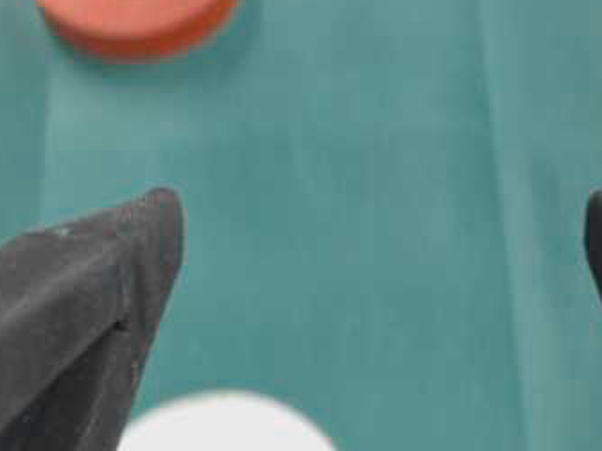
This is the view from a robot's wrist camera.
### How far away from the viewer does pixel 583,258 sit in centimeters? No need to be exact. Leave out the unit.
36

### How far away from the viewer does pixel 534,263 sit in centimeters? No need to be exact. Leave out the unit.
36

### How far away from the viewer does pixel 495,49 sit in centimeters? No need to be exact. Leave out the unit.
39

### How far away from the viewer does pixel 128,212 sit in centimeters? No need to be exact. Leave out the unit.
15

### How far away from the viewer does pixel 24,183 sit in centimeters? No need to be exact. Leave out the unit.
38

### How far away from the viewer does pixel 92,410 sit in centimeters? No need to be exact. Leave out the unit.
14

